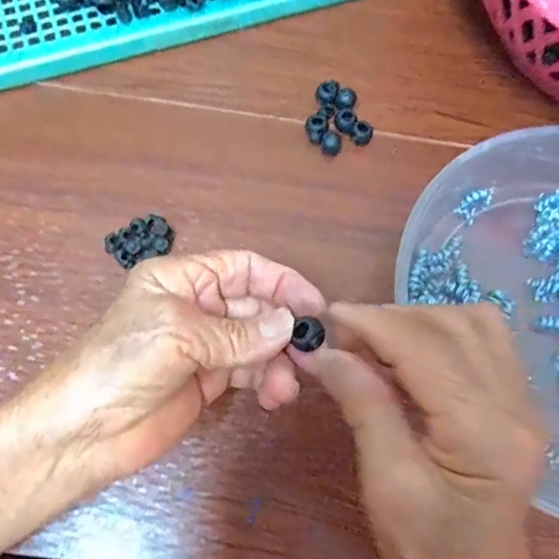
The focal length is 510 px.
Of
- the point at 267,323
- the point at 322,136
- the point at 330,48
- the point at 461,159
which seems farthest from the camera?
the point at 330,48

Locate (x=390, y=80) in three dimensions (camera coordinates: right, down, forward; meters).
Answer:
(0.083, -0.148, 0.382)

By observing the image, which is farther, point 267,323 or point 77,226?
point 77,226

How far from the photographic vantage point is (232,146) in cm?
35.7

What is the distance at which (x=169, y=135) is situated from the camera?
354mm

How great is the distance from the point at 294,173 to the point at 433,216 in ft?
0.320

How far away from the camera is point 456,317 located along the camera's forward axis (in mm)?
206

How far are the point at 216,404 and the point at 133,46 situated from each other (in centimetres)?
25.6

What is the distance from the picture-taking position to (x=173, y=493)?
0.288 meters

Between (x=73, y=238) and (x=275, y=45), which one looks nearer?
(x=73, y=238)

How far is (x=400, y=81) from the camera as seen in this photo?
0.382 metres

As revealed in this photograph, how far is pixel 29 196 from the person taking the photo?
0.334 meters

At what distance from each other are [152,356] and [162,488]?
13.0cm

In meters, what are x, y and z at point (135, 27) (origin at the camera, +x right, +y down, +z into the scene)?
(-0.103, -0.179, 0.366)

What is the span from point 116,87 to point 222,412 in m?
0.235

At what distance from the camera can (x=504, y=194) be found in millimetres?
349

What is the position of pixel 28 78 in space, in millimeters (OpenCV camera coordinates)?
(-172, -138, 353)

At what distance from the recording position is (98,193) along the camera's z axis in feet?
1.112

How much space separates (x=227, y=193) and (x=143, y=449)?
189 millimetres

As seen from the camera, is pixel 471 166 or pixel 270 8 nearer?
pixel 471 166

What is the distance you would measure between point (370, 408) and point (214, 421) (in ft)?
0.427

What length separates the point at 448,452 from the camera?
0.167 metres

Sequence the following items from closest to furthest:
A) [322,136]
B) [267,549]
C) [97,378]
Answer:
[97,378] → [267,549] → [322,136]
